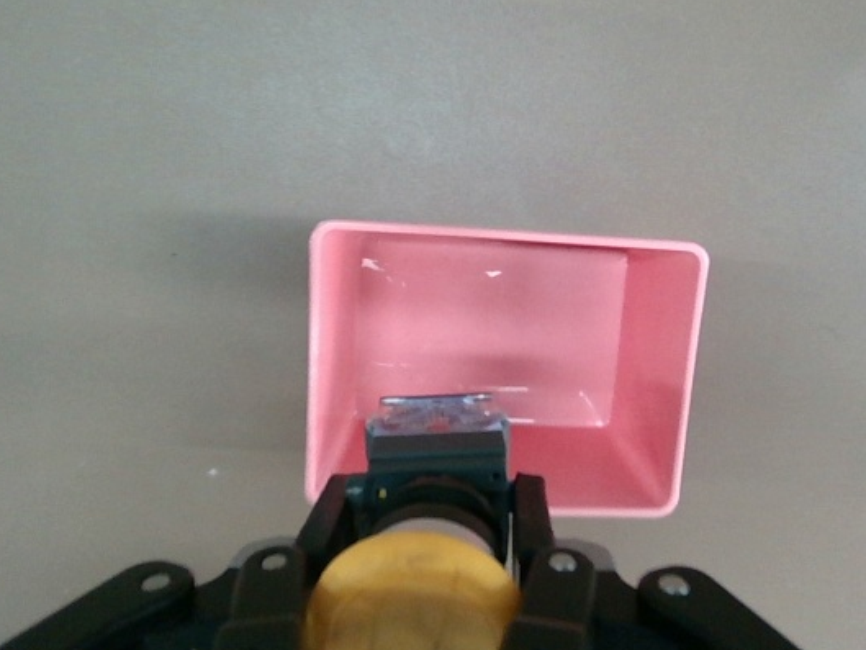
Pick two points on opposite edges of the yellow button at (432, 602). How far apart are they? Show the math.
Real span ≈ 3.6 cm
Edge pixels: (308, 602), (518, 602)
Apparent span = 518 - 308 = 210 px
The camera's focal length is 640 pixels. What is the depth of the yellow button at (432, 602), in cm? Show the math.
Distance from the camera = focal length × real span / apparent span = 640 × 3.6 / 210 = 11.0 cm
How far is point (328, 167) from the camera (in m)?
0.285
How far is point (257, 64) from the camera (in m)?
0.276
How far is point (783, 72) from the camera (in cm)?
29.6
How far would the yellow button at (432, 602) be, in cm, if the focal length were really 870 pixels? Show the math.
Distance from the camera = focal length × real span / apparent span = 870 × 3.6 / 210 = 14.9 cm
